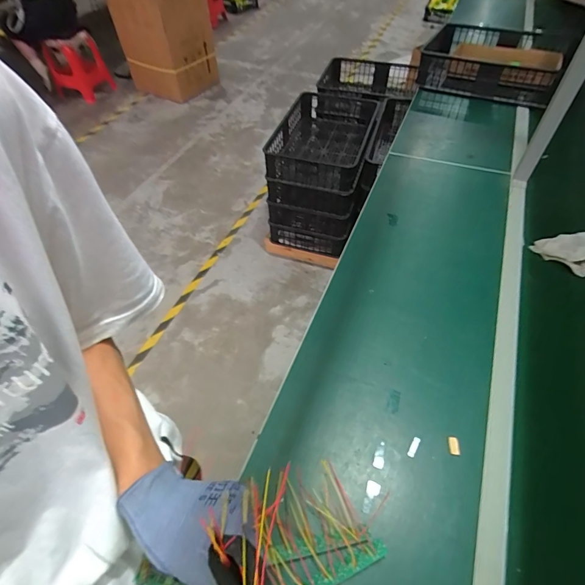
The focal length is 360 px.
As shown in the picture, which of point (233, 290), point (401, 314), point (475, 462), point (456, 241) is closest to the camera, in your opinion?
point (475, 462)

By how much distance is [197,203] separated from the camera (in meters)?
2.352

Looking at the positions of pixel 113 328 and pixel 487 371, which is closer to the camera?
pixel 113 328

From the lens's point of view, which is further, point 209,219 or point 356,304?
point 209,219

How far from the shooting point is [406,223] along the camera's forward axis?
1.066 meters

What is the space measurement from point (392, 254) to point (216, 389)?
97.5 cm

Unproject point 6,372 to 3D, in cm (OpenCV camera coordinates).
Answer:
(-18.3, 5.1, 22.9)

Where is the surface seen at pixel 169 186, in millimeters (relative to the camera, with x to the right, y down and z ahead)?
(-827, -713, 2397)

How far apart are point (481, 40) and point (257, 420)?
6.870 ft

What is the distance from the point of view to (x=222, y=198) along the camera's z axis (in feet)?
7.820

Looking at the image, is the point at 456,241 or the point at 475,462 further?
the point at 456,241

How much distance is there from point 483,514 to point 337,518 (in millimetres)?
242

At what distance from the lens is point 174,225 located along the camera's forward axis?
7.280ft

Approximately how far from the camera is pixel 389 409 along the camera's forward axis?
71.0 cm

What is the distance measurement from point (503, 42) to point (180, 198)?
6.428ft

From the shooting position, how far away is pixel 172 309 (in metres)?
1.825

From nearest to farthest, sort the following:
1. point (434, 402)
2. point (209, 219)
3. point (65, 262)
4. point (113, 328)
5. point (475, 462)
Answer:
point (65, 262)
point (113, 328)
point (475, 462)
point (434, 402)
point (209, 219)

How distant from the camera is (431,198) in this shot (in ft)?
3.667

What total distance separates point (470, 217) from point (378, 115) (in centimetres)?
108.4

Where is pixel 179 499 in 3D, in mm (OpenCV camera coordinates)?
(-97, 177, 306)

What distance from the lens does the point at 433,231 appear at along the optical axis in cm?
103.2

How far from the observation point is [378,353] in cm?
78.6

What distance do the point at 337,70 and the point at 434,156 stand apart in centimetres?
112.5
